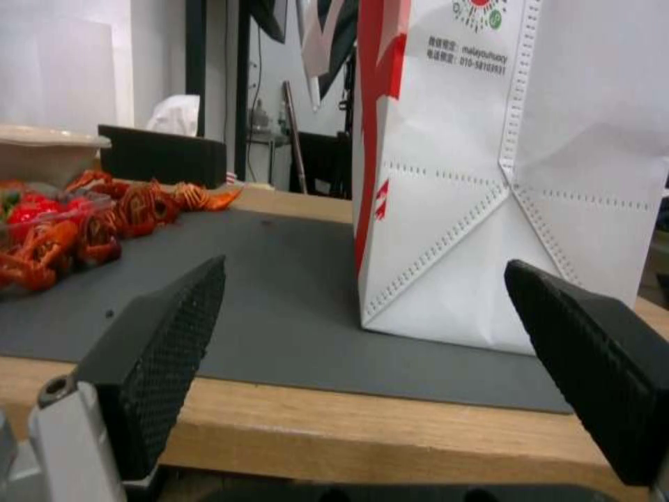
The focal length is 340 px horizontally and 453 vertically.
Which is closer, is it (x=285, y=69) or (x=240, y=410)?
(x=240, y=410)

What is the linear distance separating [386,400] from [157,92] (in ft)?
3.042

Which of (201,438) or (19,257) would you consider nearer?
(201,438)

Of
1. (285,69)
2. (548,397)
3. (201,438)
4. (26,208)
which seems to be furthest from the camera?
(285,69)

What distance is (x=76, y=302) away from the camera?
0.817 feet

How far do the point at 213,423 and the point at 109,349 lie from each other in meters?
0.099

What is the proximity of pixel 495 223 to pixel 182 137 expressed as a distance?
640mm

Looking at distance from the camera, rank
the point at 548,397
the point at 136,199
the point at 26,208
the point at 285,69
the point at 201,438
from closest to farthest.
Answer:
1. the point at 201,438
2. the point at 548,397
3. the point at 26,208
4. the point at 136,199
5. the point at 285,69

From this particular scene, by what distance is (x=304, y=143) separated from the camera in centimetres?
281.8

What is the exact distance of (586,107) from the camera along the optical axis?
229 millimetres

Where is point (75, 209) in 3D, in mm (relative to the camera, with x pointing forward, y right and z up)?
(339, -265, 32)

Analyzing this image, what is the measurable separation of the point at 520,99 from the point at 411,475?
198 mm

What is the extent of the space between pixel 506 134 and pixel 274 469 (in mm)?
220

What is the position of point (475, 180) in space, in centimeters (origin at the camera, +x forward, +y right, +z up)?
(24.1, 10.0, 3.8)

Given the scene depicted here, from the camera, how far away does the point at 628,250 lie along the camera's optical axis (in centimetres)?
24.5

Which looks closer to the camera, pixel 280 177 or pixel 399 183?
pixel 399 183

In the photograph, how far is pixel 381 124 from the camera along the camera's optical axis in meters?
0.244

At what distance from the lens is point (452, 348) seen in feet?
0.810

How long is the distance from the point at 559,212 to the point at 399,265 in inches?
4.72

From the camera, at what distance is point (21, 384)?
0.573ft

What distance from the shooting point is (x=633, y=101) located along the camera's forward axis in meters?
0.225

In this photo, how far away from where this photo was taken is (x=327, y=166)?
9.277 feet

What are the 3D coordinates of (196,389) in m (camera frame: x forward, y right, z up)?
(0.183, -0.076, -0.057)
